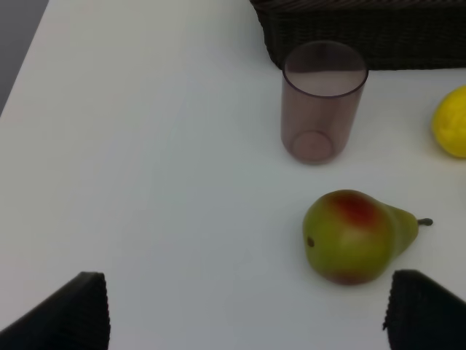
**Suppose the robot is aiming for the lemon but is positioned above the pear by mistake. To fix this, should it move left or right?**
right

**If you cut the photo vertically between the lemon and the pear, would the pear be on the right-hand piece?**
no

